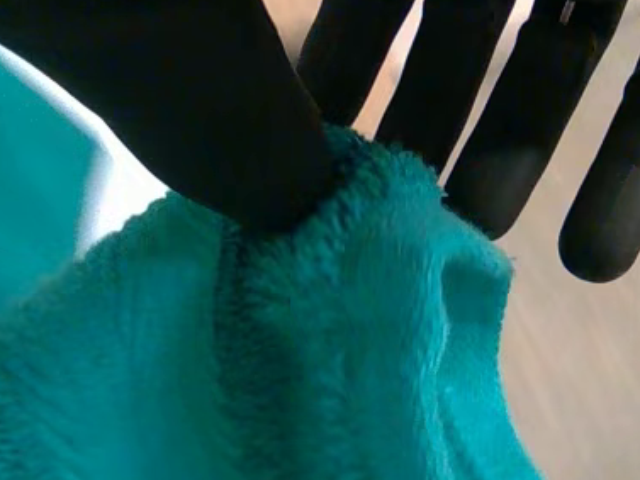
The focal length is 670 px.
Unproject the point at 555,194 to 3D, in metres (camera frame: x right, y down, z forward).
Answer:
(0.262, -0.051, 0.721)

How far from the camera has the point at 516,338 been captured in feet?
2.187

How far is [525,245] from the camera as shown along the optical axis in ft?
2.331

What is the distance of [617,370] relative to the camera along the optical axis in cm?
60.4

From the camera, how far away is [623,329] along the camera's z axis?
0.618 m

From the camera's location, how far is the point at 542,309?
0.669 metres

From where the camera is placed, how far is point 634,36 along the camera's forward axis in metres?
0.770

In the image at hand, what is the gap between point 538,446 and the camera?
1.995 feet

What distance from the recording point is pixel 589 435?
23.21 inches

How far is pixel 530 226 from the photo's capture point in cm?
71.9

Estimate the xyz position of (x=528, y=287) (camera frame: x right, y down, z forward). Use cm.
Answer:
(22.0, 5.0, 68.6)

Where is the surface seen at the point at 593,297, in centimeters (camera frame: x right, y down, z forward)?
(27.5, 5.8, 64.7)
